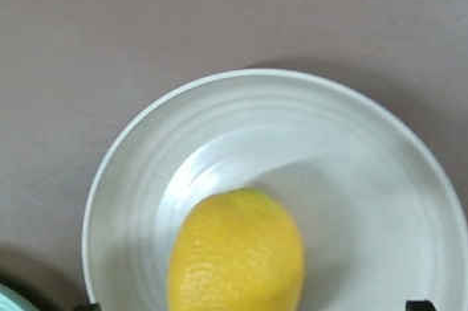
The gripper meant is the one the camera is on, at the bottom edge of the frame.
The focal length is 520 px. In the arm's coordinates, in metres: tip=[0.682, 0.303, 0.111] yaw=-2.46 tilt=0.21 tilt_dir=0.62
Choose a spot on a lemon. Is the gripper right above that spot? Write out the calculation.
Lemon: pixel (237, 253)
Spot straight below the gripper: (296, 239)
Gap right in the picture ≈ -0.023 m
Gap up in the picture ≈ -0.001 m
Picture right, in the arm's axes = (cos(yaw), sin(yaw)) = (cos(-2.46), sin(-2.46)) = (-0.777, -0.630)
Picture up, in the arm's axes = (-sin(yaw), cos(yaw)) = (0.630, -0.777)
Move = gap right × picture right + gap up × picture up = -0.023 × (-0.777, -0.630) + (-0.001) × (0.630, -0.777) = (0.017, 0.015) m
Goal = tip + move = (0.682, 0.303) + (0.017, 0.015) = (0.699, 0.318) m
Length of the move = √(0.017² + 0.015²) = 0.023 m
Lined up (within 0.02 m)? 0.023 ≥ 0.02, so no
